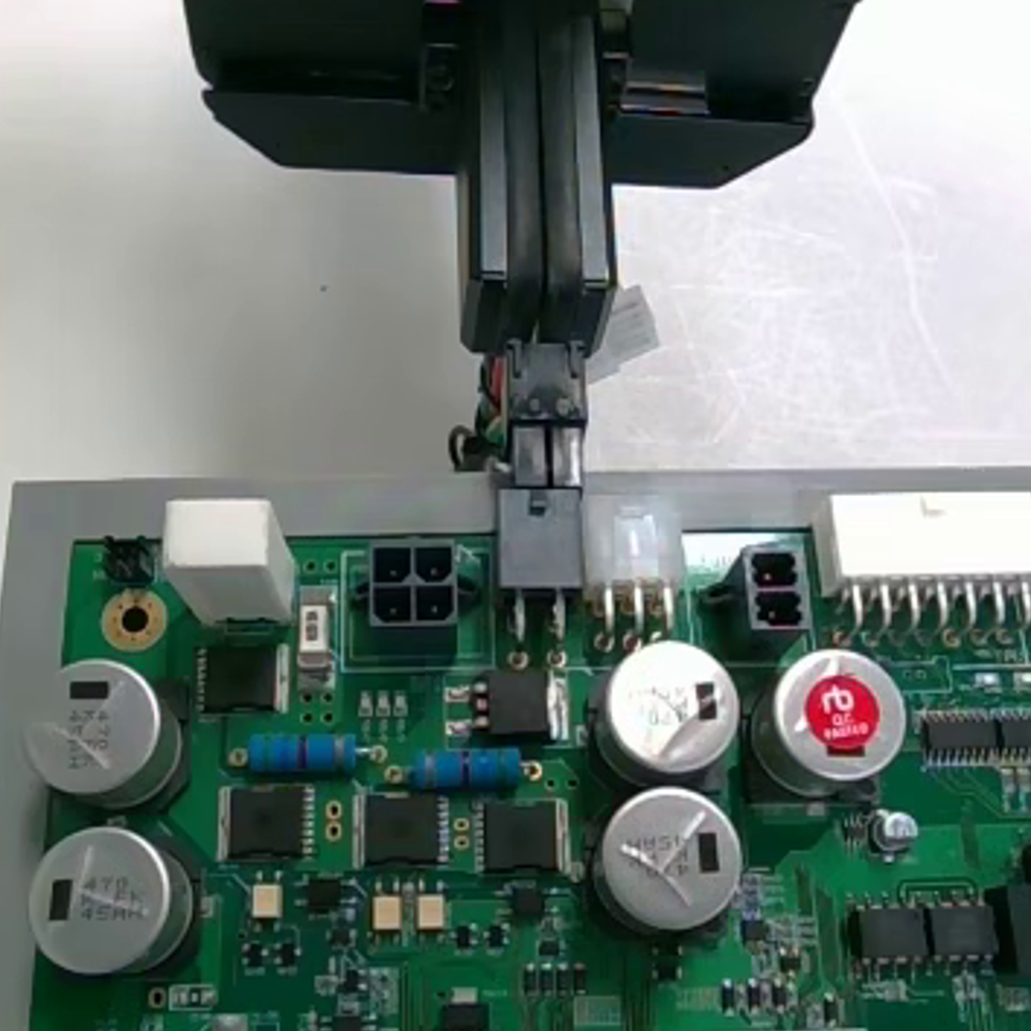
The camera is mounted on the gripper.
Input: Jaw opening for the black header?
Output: 1.3 centimeters.
